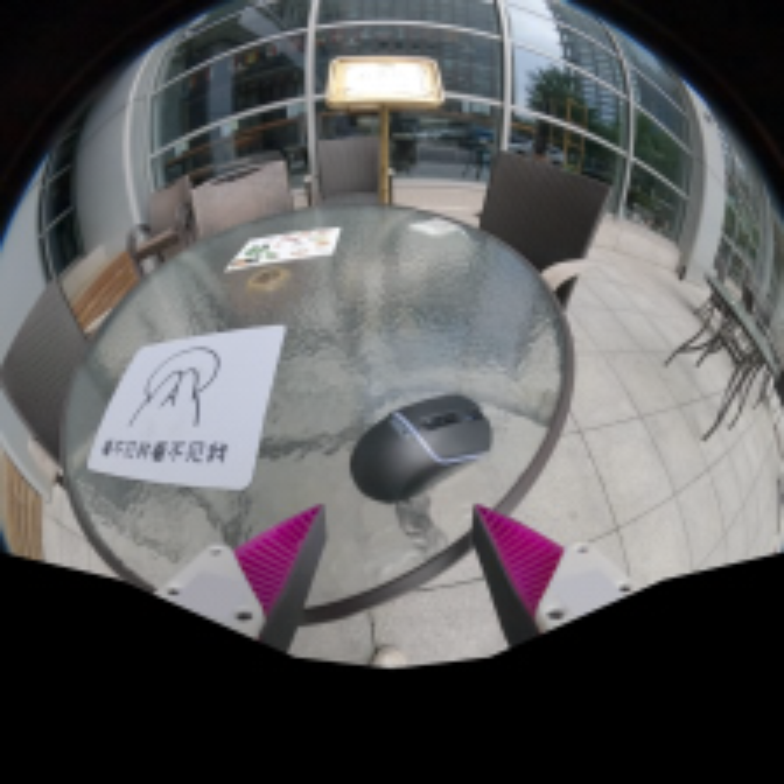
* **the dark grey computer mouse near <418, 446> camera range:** 211 mm
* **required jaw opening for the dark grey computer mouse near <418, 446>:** 56 mm
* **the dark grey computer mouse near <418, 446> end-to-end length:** 110 mm
